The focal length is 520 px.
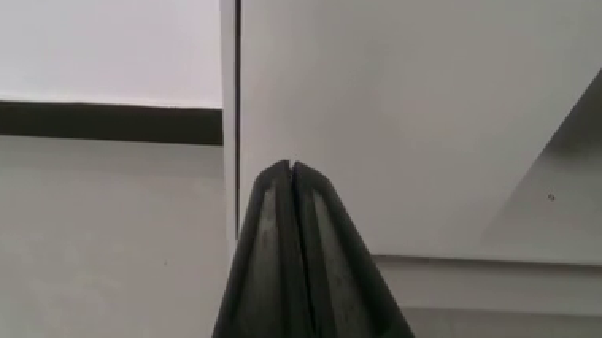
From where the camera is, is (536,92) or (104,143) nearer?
(536,92)

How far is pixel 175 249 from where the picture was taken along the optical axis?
726 millimetres

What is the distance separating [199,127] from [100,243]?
9.39 inches

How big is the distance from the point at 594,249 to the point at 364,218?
292 millimetres

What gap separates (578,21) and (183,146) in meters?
0.60

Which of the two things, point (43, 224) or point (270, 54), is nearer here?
point (270, 54)

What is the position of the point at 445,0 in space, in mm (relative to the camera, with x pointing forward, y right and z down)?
(362, 94, -111)

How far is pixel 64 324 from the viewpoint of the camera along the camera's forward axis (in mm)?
636

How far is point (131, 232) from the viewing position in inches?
28.90

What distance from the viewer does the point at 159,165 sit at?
2.665 feet

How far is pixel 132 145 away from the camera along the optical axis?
2.727 ft

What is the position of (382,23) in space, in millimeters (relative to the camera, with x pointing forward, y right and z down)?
(371, 53, -100)

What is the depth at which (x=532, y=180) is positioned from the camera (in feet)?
2.22

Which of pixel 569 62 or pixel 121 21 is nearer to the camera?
pixel 569 62

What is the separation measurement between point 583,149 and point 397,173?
355 millimetres

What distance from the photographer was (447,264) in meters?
0.73

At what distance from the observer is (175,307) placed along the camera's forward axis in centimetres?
67.3

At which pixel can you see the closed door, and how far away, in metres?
(440,53), 0.393 metres
